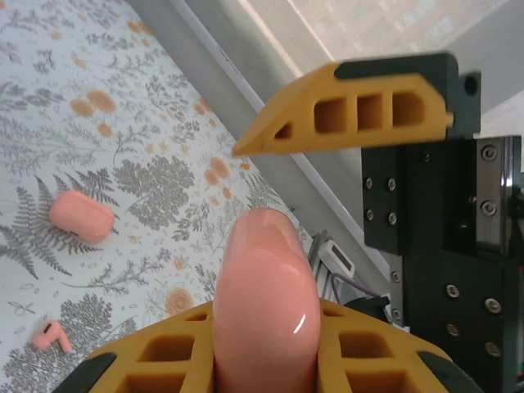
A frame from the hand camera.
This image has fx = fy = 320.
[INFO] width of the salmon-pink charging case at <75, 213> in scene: 4 centimeters
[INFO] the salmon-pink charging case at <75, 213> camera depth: 32 centimeters
